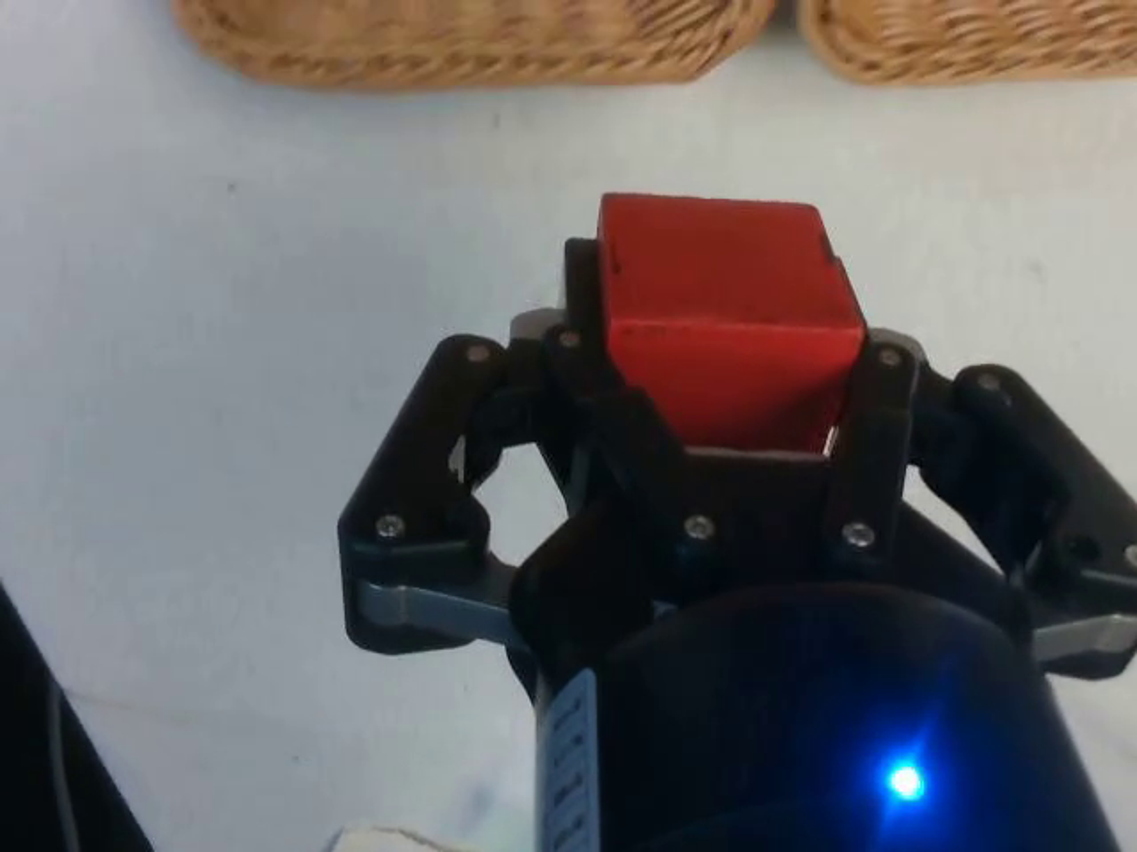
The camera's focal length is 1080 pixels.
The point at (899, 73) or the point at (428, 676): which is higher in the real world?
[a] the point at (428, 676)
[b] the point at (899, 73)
b
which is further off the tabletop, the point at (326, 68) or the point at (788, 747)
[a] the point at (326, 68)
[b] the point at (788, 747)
b
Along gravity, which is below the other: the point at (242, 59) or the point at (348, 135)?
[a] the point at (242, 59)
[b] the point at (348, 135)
b
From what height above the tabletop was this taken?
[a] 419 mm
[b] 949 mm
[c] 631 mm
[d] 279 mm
a
